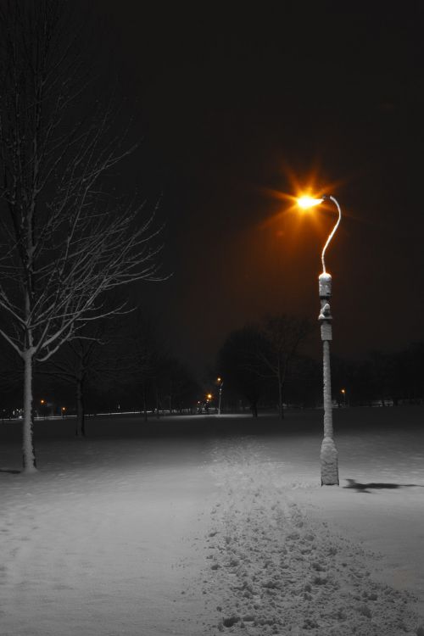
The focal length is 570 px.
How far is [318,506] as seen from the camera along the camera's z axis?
993 centimetres

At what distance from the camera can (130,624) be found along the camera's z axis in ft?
15.7

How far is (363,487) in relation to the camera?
40.8ft

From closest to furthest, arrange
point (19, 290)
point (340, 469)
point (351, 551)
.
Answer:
1. point (351, 551)
2. point (340, 469)
3. point (19, 290)

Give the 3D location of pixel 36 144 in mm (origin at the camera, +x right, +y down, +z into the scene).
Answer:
(-5081, -5007, 16438)

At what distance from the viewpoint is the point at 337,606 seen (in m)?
5.08

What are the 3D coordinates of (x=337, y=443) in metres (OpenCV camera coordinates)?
(5.49, 5.45, 24.81)

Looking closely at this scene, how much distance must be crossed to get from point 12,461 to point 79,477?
6142 mm

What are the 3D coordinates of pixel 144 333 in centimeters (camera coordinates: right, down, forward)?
(-600, 140, 5069)

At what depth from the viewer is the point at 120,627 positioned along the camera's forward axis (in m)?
4.72

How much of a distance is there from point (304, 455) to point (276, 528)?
11629 mm

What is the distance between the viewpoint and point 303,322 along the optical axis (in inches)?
2188

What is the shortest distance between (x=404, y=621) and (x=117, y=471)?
1246 cm

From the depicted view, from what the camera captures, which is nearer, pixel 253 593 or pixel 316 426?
pixel 253 593

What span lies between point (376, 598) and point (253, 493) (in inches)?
249

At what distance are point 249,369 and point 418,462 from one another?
139 feet

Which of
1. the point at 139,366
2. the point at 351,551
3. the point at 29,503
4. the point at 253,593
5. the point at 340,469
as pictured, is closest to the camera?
the point at 253,593

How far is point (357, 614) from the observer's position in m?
4.91

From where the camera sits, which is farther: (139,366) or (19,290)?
(139,366)

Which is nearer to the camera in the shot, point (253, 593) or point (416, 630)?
point (416, 630)

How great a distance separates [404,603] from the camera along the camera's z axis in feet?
16.9

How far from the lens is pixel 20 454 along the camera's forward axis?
934 inches

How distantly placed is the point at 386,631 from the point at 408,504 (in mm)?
5995
